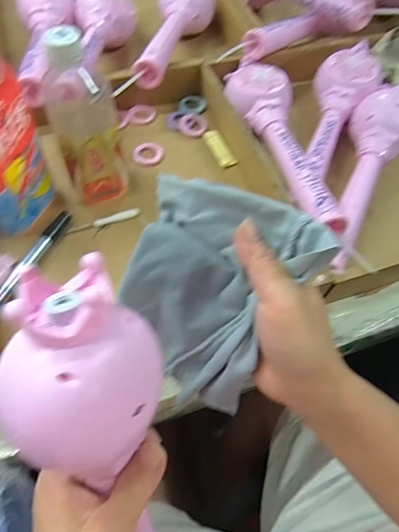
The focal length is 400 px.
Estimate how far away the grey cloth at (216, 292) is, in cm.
28.1
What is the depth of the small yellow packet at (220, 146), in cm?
53.6
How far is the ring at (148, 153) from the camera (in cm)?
52.5
